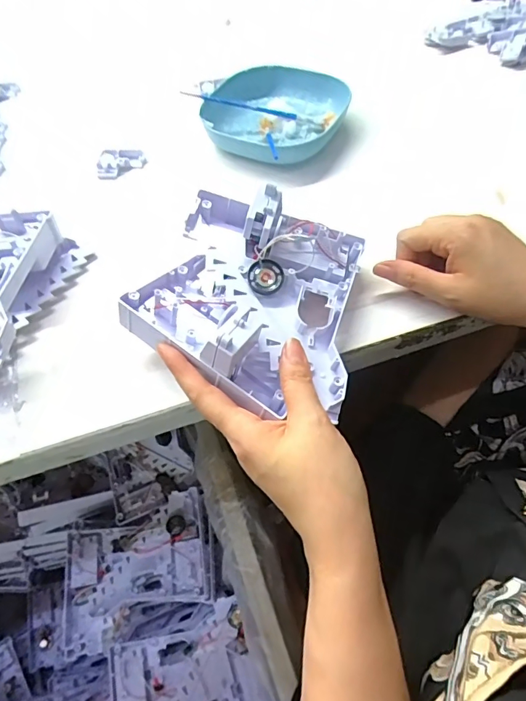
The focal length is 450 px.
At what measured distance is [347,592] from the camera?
234 millimetres

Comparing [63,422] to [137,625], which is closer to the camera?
[63,422]

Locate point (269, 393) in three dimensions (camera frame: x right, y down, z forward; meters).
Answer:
(0.004, 0.029, 0.307)

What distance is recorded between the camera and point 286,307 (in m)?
0.323

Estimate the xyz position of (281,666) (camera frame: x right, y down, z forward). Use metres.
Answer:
(0.019, 0.338, 0.483)

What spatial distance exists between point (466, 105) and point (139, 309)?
0.555 metres

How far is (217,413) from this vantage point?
27.3cm

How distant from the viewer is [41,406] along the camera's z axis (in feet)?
1.060

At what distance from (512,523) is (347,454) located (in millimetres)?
164

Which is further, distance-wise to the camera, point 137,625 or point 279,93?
point 137,625

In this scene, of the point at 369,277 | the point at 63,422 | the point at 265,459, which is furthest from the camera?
the point at 369,277

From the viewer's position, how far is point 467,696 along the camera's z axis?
19.1 cm

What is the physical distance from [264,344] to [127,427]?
112 millimetres

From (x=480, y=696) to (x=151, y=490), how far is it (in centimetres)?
52.5

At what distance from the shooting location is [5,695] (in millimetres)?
740

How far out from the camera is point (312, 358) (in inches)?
12.12

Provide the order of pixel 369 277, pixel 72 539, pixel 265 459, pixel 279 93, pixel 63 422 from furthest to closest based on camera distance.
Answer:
pixel 72 539
pixel 279 93
pixel 369 277
pixel 63 422
pixel 265 459

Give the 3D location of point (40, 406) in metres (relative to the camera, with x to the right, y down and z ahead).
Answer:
(-0.159, 0.040, 0.323)

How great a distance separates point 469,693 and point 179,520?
1.534 feet

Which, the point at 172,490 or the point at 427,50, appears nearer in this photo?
the point at 427,50

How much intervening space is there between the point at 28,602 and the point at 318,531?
2.770 ft

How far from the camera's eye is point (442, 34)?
0.522 meters

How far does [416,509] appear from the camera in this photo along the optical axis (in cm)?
47.0
